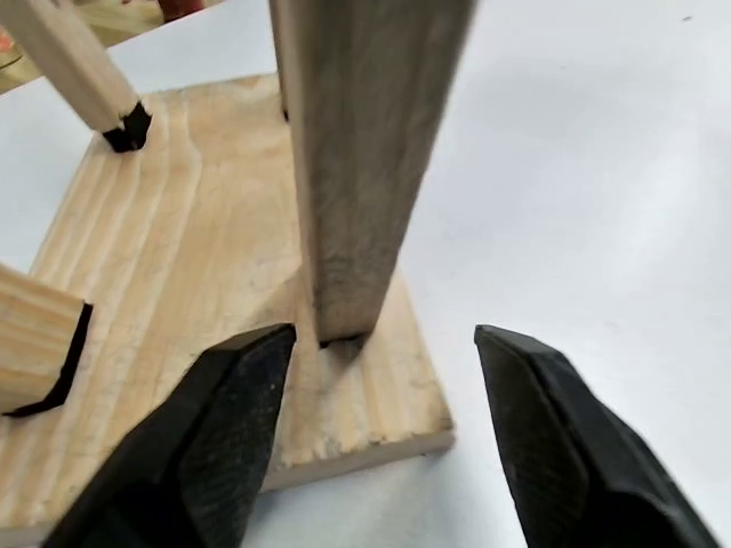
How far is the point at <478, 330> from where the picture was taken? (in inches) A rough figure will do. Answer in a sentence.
From the lens, the point at <478, 330> is about 3 in away.
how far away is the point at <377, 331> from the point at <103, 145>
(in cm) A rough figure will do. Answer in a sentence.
The distance separating the point at <103, 145> and the point at <377, 331> is roughly 22 cm.
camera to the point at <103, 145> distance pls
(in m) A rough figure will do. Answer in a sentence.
From where the picture was taken, the point at <103, 145> is about 0.21 m away.
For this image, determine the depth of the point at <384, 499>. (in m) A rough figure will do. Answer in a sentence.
In this image, the depth of the point at <384, 499> is roughly 0.10 m.
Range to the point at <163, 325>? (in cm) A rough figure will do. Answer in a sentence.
The z-distance from the camera to the point at <163, 325> is 13 cm.
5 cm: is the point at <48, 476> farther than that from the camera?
yes
